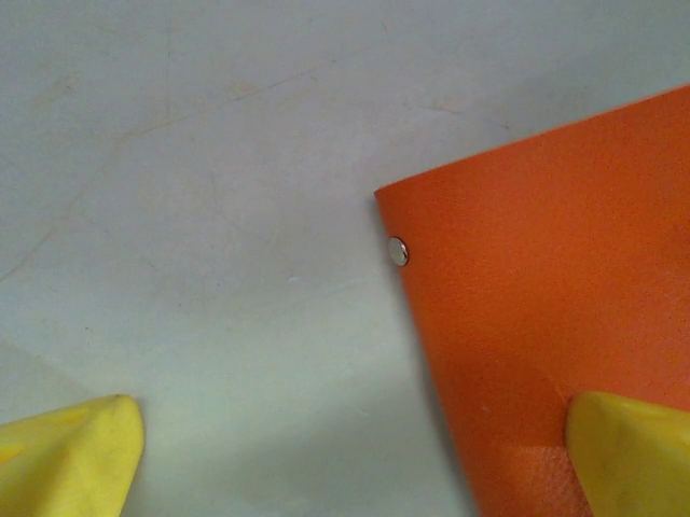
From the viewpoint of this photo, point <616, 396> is 8.6 cm away.
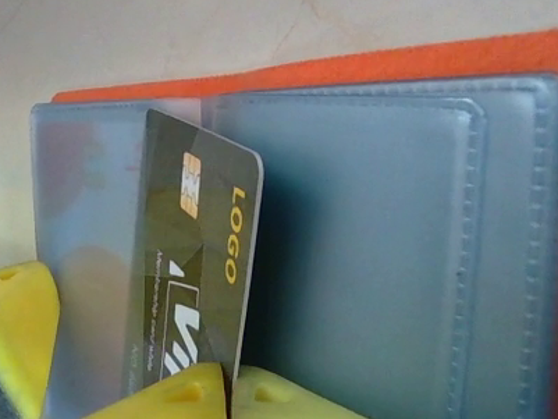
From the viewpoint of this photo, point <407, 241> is 7.9 cm away.
